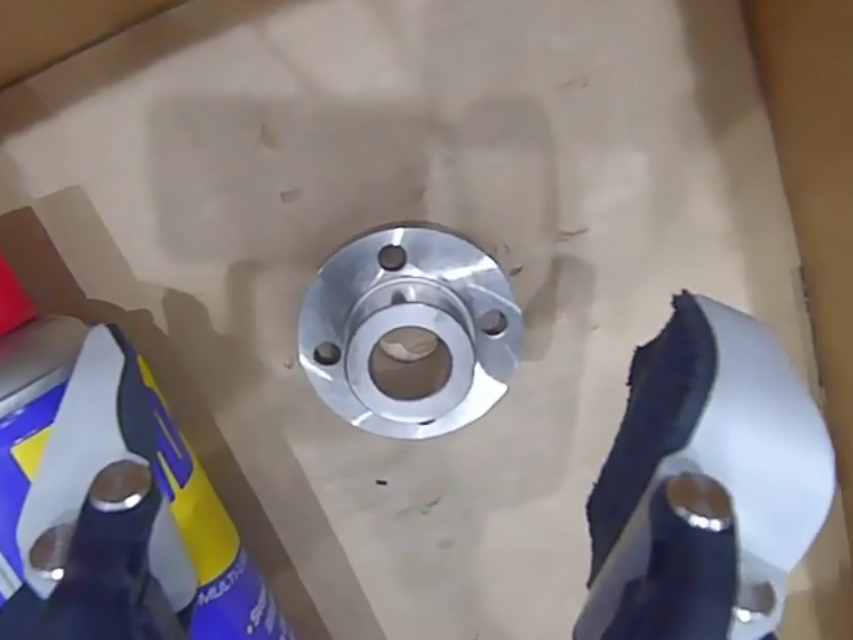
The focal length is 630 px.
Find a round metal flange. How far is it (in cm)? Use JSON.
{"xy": [409, 331], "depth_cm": 15.9}
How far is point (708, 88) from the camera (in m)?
0.137
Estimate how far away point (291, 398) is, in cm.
16.9
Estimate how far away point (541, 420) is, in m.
0.167
